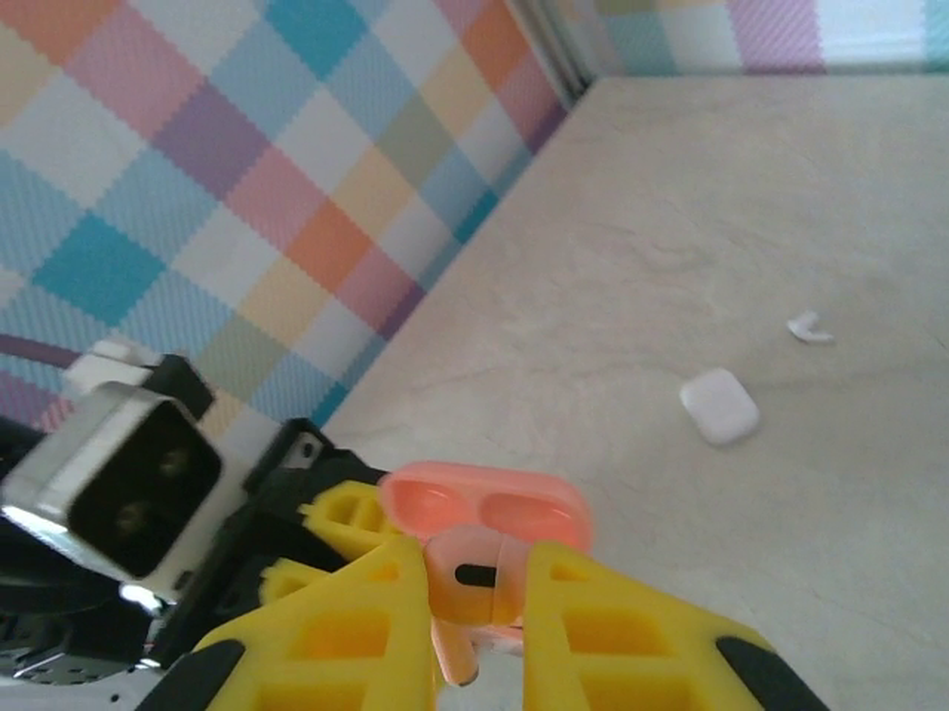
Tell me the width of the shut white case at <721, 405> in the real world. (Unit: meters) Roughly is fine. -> 0.04 meters
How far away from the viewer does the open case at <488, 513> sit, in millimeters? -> 148 millimeters
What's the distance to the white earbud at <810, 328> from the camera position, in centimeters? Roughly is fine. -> 45 centimeters
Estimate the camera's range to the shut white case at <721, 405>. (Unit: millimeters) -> 444 millimeters
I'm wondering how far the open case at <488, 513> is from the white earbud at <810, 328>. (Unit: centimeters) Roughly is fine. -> 40 centimeters
